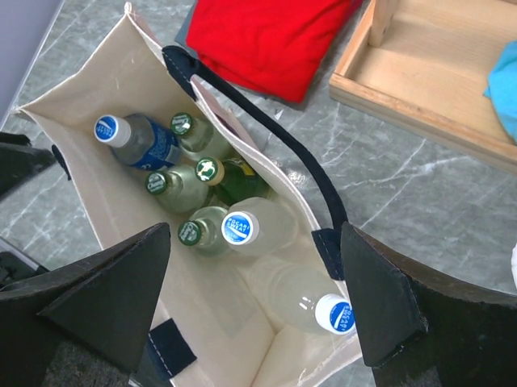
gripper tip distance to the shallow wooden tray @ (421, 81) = 42 cm.
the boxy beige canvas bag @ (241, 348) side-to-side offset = 2 cm to the left.
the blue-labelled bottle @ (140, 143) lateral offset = 13 cm to the left.
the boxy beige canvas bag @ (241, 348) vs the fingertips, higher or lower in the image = Lower.
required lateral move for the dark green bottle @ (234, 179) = Left.
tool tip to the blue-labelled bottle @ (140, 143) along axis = 18 cm.
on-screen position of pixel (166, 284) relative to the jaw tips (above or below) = Below.
